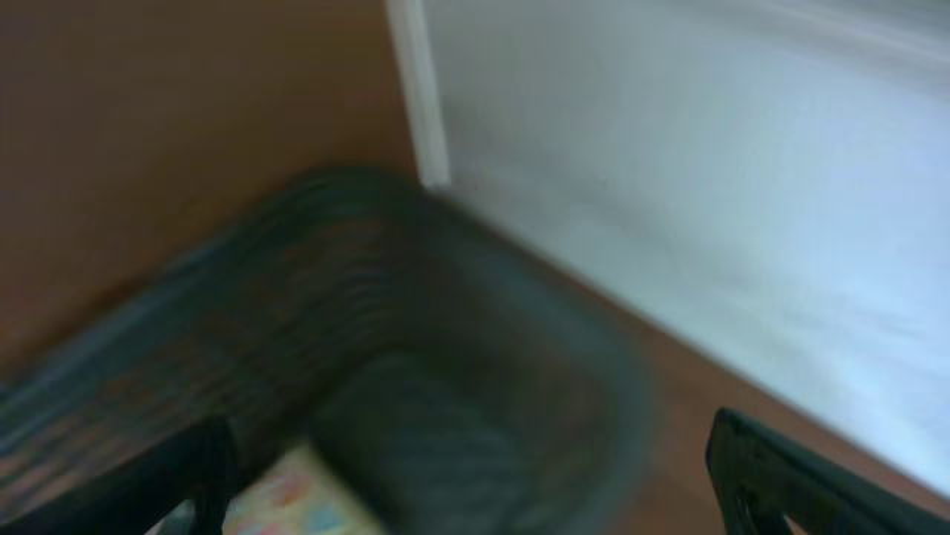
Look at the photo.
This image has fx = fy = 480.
how far is the dark grid-walled bin at pixel (358,327) off the gripper centerline, left or right in inches?
Close to 4.8 in to the left.
How much further along its pointing direction must the tool tip go to reach the level of the dark grid-walled bin at pixel (358,327) in inches?
Around 13.7 in forward.
